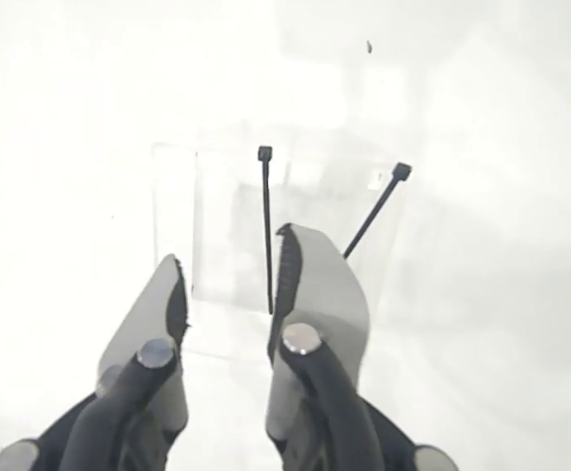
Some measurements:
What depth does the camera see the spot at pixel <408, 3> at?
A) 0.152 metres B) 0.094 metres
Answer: A
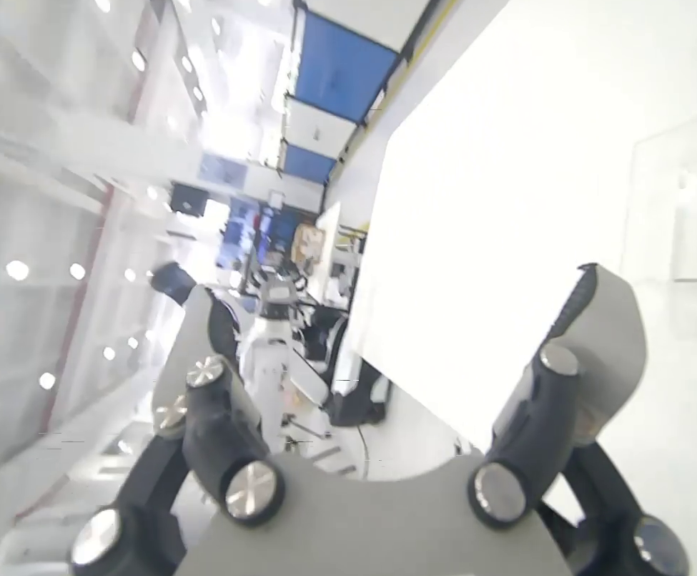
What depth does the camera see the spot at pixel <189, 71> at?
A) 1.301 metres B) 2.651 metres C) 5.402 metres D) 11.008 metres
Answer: C
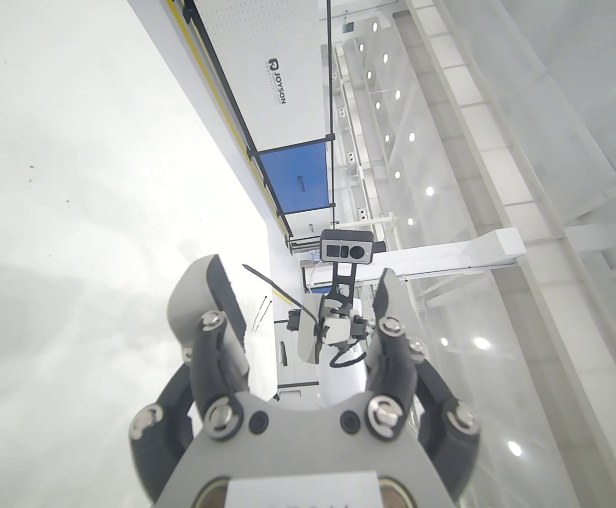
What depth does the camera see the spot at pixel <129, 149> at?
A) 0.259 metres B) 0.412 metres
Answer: A
